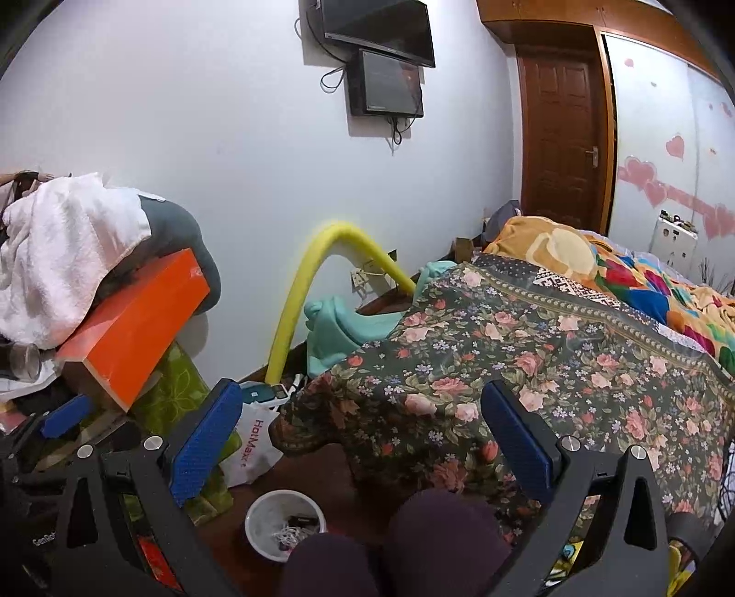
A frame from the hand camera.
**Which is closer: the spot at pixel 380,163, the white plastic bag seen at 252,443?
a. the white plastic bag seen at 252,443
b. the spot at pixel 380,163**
a.

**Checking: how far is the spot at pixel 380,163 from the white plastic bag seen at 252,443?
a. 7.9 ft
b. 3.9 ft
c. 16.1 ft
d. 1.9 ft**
b.

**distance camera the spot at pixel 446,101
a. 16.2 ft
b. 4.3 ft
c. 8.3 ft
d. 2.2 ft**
b.

